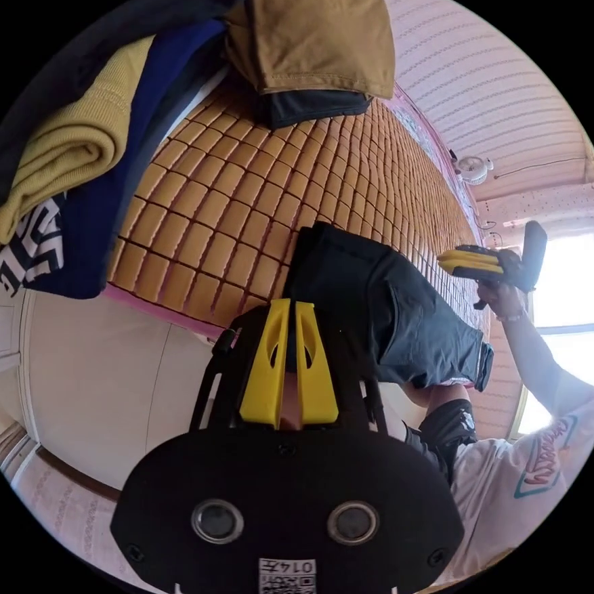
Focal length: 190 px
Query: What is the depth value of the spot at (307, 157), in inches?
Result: 9.2in.
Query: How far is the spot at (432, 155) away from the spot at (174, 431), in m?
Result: 1.699m.
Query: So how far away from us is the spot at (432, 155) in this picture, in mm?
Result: 655mm.
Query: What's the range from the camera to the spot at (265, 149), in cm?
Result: 20.3cm.
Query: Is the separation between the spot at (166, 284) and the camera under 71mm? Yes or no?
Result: No.
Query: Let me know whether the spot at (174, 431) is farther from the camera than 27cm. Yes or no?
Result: Yes.
